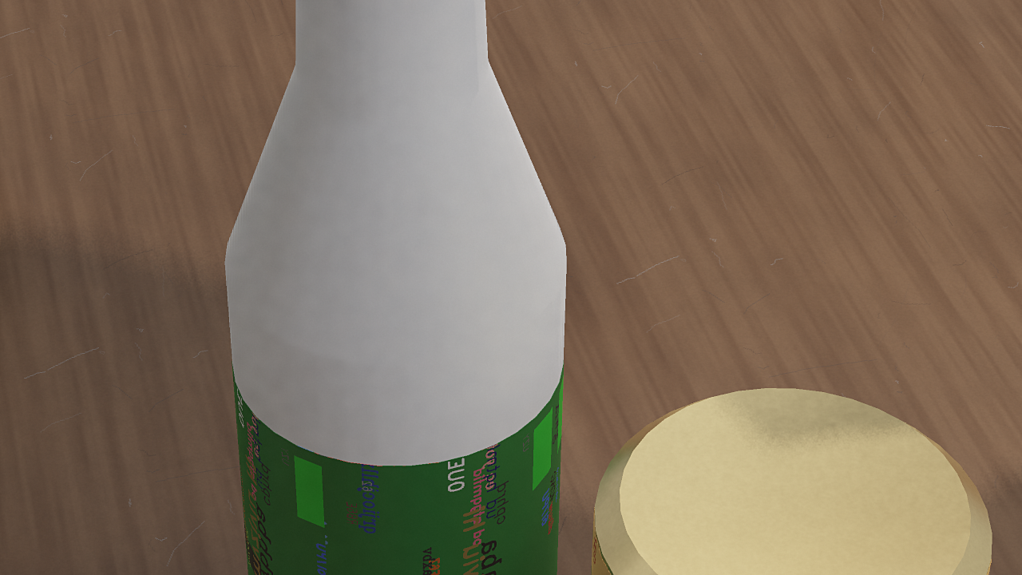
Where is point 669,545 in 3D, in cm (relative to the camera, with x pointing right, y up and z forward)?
(2.6, -4.2, 40.1)

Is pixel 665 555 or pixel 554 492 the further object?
pixel 554 492

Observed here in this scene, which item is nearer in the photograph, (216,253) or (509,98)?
(216,253)

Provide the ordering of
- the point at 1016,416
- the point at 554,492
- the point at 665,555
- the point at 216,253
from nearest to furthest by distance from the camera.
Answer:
the point at 665,555 < the point at 554,492 < the point at 1016,416 < the point at 216,253

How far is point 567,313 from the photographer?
641 millimetres

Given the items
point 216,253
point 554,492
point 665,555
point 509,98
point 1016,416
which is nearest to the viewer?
point 665,555

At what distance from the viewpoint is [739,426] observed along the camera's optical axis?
1.389 feet

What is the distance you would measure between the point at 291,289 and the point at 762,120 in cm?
32.2

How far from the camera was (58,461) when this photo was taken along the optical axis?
0.594 m

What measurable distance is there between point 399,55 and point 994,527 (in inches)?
9.80

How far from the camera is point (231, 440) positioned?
23.66 inches

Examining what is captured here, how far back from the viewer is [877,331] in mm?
637

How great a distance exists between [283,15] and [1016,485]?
0.281 metres

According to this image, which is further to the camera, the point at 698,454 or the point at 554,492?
the point at 554,492

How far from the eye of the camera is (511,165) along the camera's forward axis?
1.357 ft

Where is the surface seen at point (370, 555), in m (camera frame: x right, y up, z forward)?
(-0.025, -0.048, 0.439)

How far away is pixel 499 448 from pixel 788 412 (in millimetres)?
51

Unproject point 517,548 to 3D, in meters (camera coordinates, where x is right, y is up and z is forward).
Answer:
(0.001, -0.048, 0.451)

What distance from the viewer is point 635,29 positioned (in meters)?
0.748

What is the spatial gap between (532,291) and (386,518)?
49 millimetres

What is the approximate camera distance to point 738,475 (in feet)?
1.358

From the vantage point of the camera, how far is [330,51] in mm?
393

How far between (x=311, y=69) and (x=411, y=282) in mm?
39
